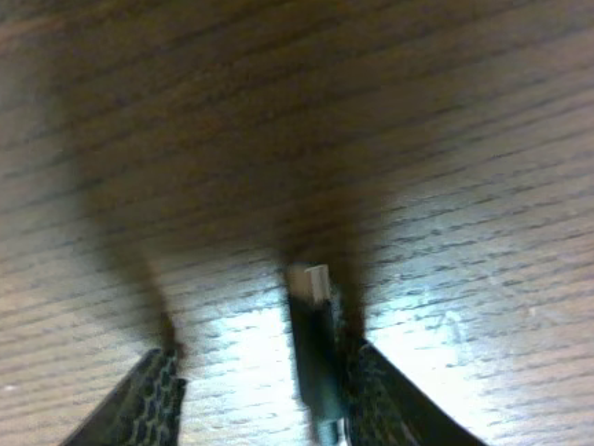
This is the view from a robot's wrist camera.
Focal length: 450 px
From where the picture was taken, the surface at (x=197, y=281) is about 8.6 cm away.
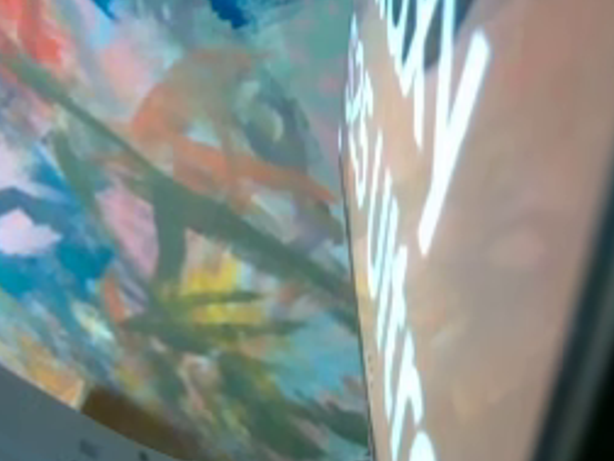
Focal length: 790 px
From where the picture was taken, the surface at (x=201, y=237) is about 117.6 cm away.
